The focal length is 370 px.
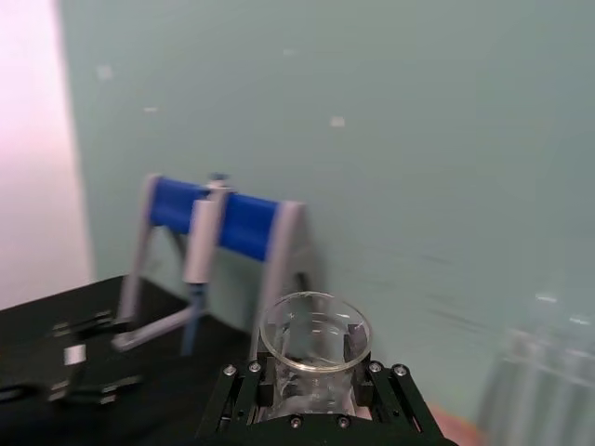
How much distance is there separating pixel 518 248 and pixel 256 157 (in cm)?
35.5

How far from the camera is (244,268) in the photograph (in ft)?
2.011

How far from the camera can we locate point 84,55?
0.832 meters

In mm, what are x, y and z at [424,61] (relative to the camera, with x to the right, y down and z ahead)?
(129, -161, 362)

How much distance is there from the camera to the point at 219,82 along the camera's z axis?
0.561 metres

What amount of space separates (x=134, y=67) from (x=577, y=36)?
27.54 inches

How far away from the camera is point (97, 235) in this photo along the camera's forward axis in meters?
0.991

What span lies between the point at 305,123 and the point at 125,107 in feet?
1.571

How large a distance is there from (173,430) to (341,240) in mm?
306

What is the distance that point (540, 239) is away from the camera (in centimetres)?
32.6

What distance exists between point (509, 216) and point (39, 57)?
1051 millimetres

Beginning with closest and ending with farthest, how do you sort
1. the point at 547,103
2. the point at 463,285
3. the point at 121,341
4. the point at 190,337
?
the point at 547,103 → the point at 463,285 → the point at 190,337 → the point at 121,341

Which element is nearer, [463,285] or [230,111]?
[463,285]

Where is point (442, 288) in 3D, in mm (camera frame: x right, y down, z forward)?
(159, 71, 396)

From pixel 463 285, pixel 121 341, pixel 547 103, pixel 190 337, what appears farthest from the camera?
pixel 121 341

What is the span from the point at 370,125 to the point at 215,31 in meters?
0.302

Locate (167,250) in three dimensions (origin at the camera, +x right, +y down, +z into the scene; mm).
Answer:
(-268, 57, 770)

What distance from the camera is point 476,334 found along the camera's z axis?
0.381 meters

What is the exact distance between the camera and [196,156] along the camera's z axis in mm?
634

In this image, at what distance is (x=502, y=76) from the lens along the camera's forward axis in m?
0.321

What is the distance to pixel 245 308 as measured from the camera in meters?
0.630

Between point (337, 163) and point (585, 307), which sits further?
point (337, 163)

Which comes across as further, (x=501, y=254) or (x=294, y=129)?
(x=294, y=129)
